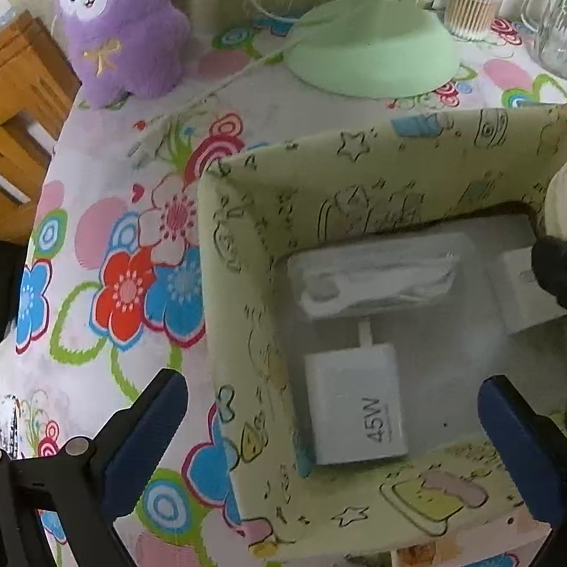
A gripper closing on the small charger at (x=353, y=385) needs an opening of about 1.7 in.
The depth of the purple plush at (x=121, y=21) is 8.2 in.
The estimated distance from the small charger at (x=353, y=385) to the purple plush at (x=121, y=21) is 13.4 in.
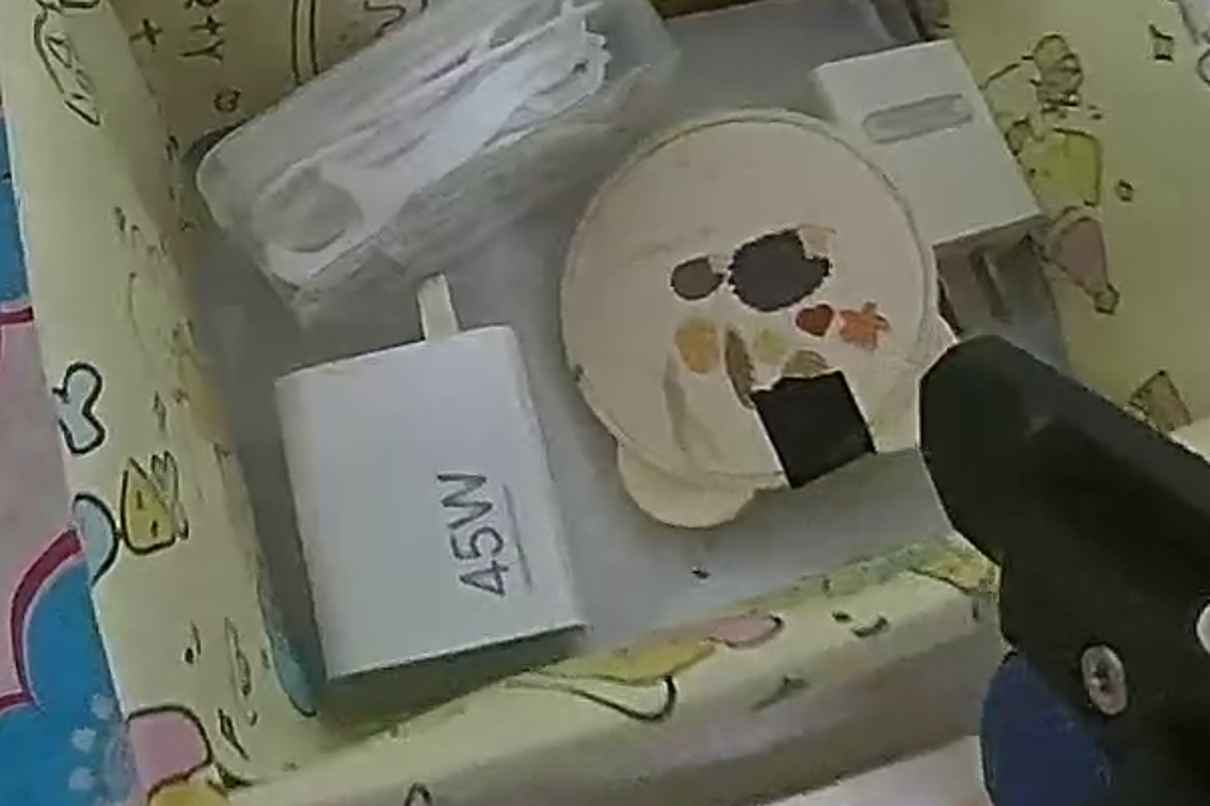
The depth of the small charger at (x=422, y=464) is 8.4 in.
